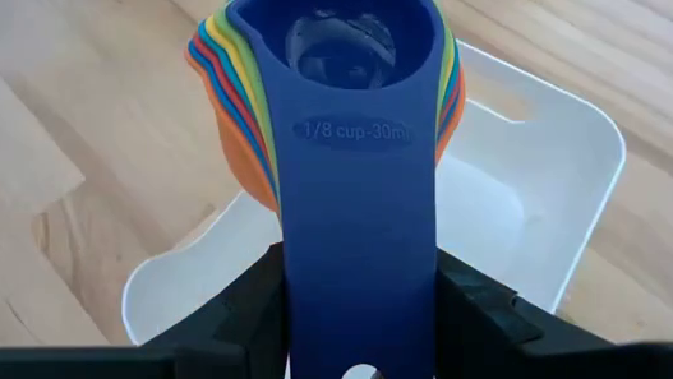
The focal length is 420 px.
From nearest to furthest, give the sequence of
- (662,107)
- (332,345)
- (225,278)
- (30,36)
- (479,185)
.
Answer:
(332,345), (225,278), (479,185), (662,107), (30,36)

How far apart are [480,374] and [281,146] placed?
2.23 inches

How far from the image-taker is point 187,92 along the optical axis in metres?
0.299

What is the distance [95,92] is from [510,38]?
1.039ft

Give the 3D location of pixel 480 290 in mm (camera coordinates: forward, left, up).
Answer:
(79, -27, -19)

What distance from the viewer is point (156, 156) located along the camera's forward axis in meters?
0.275

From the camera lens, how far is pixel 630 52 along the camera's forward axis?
316 mm

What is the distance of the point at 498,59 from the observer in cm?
31.4

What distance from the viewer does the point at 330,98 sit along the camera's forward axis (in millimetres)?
87

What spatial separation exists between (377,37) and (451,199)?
17.3 cm

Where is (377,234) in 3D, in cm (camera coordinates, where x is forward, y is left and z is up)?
(8.6, -0.8, -0.9)

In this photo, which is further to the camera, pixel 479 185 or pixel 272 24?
pixel 479 185

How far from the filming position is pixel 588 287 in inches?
9.48

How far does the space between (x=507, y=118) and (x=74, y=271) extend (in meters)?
0.297

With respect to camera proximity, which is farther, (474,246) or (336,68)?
(474,246)

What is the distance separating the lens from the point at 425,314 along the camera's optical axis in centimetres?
8.7

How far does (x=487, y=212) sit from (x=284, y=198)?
202 mm

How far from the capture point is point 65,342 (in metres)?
0.224

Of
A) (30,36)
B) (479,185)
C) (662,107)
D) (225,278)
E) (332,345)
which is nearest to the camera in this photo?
(332,345)

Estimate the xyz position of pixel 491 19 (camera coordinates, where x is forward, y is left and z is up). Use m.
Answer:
(0.331, -0.122, 0.134)

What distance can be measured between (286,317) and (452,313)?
0.113 ft

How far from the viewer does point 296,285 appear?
85 mm

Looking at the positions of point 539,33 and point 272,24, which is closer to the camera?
point 272,24
